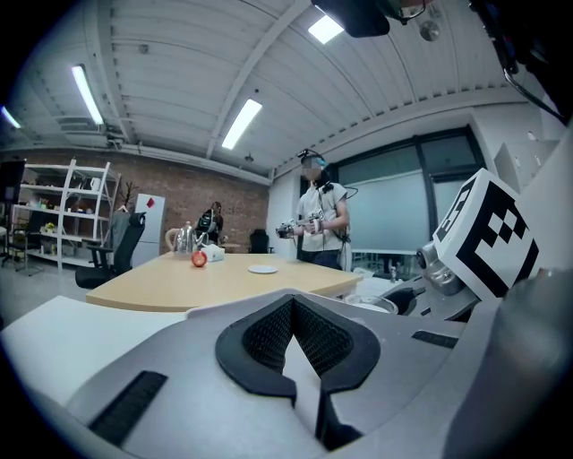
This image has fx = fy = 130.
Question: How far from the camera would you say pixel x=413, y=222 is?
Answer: About 1.56 meters.

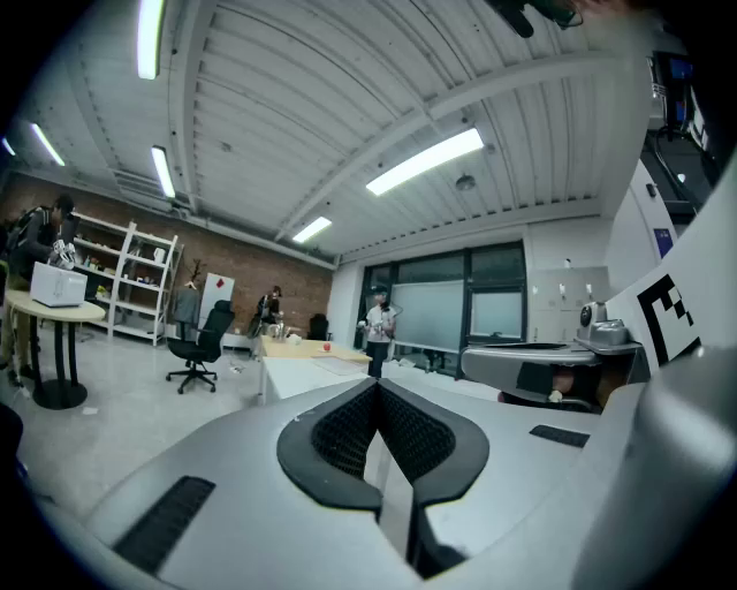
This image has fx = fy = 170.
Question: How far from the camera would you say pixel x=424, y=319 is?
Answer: About 3.17 meters.

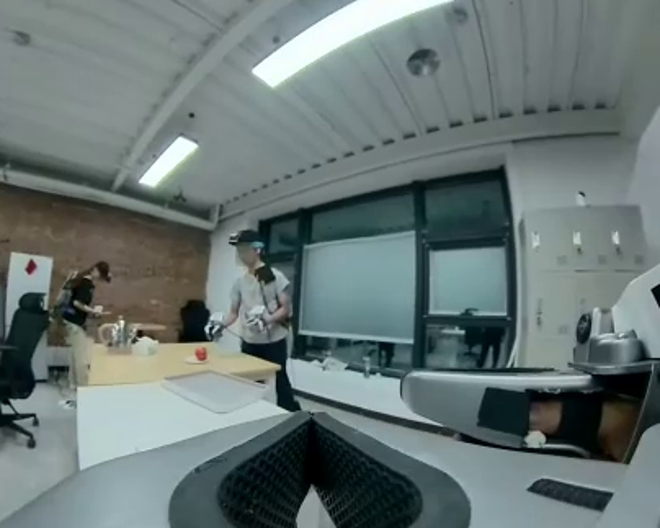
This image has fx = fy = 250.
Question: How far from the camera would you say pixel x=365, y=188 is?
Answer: About 3.01 meters.

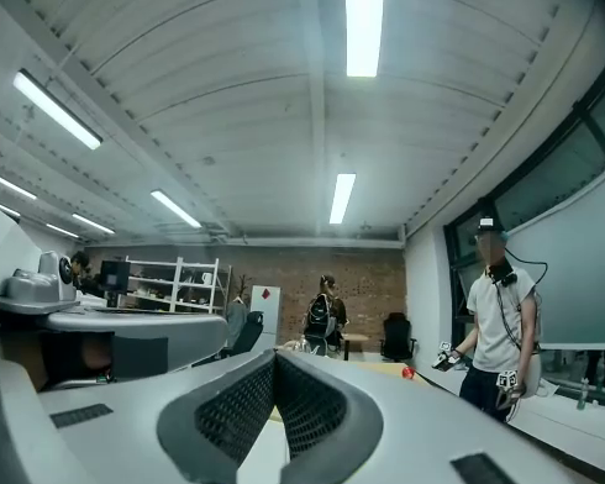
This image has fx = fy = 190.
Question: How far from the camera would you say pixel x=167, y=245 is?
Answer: About 4.33 meters.

